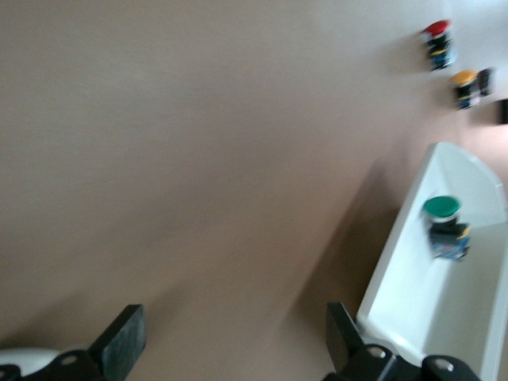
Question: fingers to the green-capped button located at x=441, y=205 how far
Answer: Roughly 34 cm.

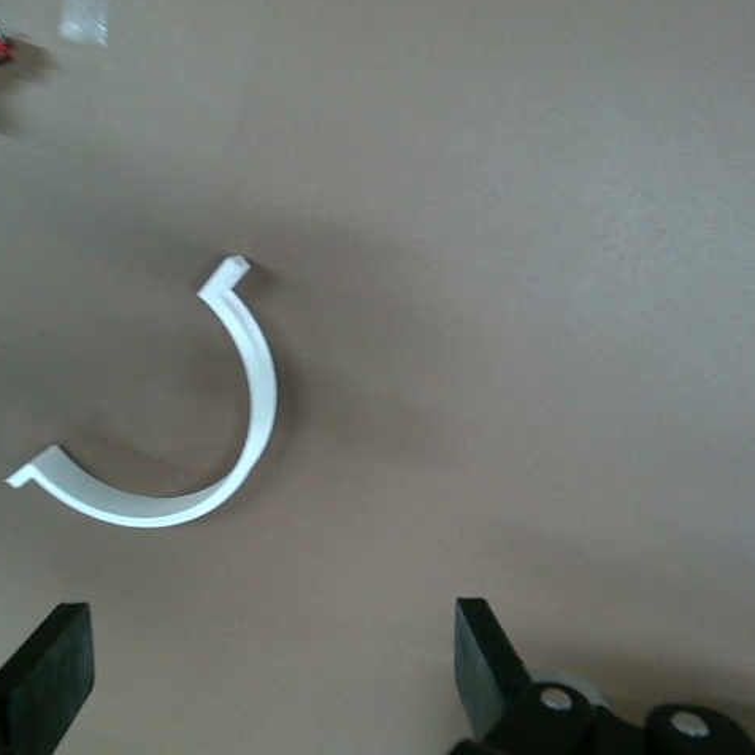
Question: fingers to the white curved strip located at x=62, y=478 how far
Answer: Roughly 24 cm.

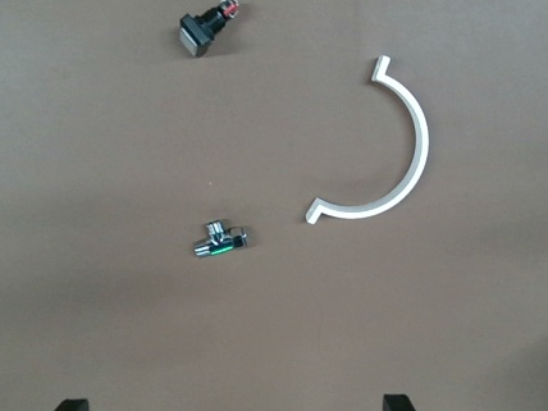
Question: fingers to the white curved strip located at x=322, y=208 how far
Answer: Roughly 39 cm.

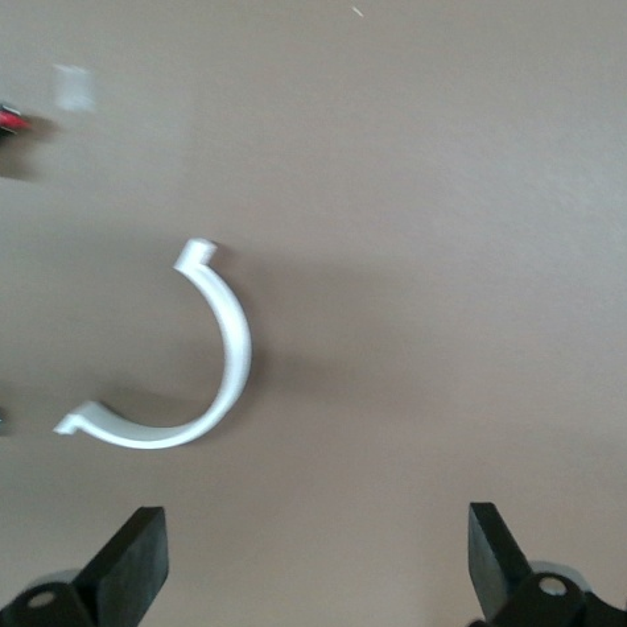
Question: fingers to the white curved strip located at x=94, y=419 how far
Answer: Roughly 31 cm.

